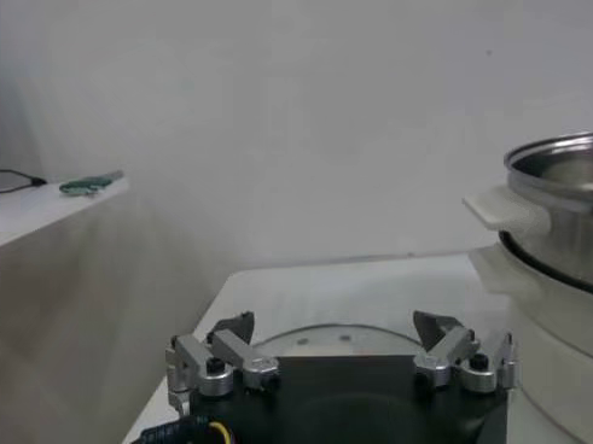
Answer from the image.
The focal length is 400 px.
Tell me the depth offset from the cover at (335, 336) to the spot at pixel (97, 29). (in meters)
0.161 metres
How much distance separates the camera from the spot at pixel (414, 269)? (in meters)
0.647 metres
Q: distance between the spot at pixel (277, 344) and the cover at (335, 336)? (in meters)
0.074 metres
If I'm looking through this camera, how far away is the spot at pixel (277, 344)? (in meters)
0.503 metres
Find the distance between the spot at pixel (27, 216) and the camera. (in meters)
0.456 metres
